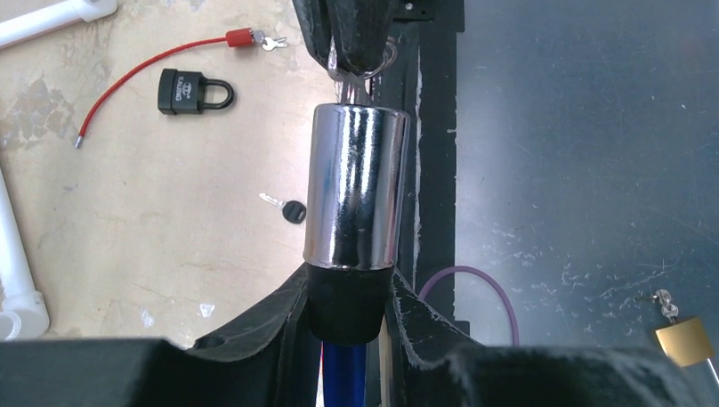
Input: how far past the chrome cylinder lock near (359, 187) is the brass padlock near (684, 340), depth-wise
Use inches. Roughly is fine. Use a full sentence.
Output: The camera's distance to the brass padlock near (684, 340) is greater than its distance to the chrome cylinder lock near (359, 187) by 13 inches.
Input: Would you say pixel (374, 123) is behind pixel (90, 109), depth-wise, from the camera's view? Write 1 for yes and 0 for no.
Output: 0
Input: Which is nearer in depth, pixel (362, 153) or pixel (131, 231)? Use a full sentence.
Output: Looking at pixel (362, 153) and pixel (131, 231), the camera sits closer to pixel (362, 153).
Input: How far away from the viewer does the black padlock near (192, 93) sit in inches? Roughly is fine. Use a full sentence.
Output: Looking through the camera, the black padlock near (192, 93) is about 19 inches away.
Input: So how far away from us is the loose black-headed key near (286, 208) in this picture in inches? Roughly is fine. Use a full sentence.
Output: From the lens, the loose black-headed key near (286, 208) is about 19 inches away.
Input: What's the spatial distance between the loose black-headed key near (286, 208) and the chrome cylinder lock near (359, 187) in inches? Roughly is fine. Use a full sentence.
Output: A string stretched from the loose black-headed key near (286, 208) to the chrome cylinder lock near (359, 187) would measure 15 inches.
